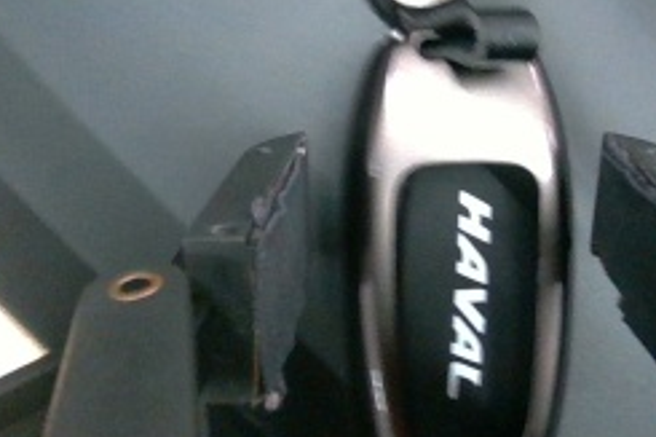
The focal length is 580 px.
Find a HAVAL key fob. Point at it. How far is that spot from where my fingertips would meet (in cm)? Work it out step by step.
Where the fingertips would meet: pixel (449, 178), depth ≈ 11.2 cm
HAVAL key fob: pixel (464, 191), depth ≈ 9.0 cm
Forward = object depth − fingertip depth = 9.0 − 11.2 = -2.2 cm
Right of the fingertips ≈ 0.1 cm
Down from the fingertips ≈ 0.1 cm
Total distance = √(forward² + right² + down²) = √((-2.2)² + 0.1² + 0.1²) = 2.2 cm
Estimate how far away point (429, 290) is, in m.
0.088
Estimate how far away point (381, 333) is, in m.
0.087
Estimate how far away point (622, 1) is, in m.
0.123
